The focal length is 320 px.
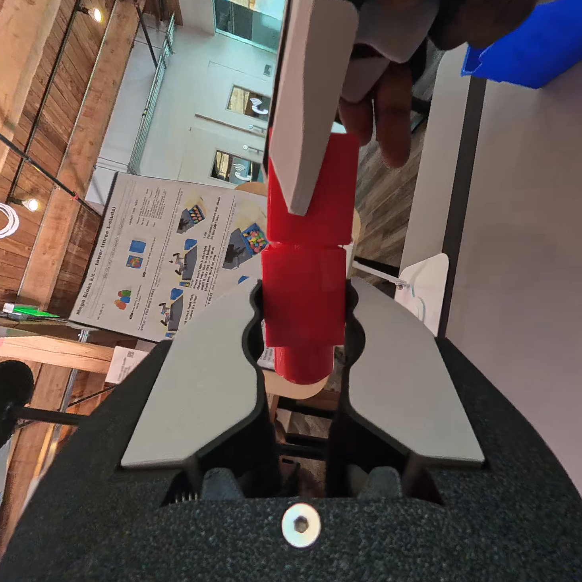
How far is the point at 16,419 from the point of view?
4.781 feet

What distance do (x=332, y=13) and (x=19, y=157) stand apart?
170.44 inches

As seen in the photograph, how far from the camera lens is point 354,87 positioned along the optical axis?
0.14 metres

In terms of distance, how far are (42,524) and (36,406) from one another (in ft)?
17.02

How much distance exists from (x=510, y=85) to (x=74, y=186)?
4599 millimetres

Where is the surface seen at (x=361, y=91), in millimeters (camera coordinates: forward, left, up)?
(138, -31, 84)

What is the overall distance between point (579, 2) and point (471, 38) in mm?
297

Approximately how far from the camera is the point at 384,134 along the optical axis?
0.14 m

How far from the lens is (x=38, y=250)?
3.77 metres

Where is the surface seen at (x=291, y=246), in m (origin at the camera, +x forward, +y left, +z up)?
(0.115, -0.001, 0.016)

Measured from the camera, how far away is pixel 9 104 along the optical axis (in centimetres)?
272.6

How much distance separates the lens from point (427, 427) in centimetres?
6.6

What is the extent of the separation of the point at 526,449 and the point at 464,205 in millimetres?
526

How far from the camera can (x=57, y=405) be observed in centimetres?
425.0

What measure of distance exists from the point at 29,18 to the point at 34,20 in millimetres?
38

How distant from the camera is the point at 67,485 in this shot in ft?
0.20

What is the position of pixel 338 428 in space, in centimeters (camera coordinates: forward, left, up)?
(7.7, -1.2, -3.4)

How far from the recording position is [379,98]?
0.14 m
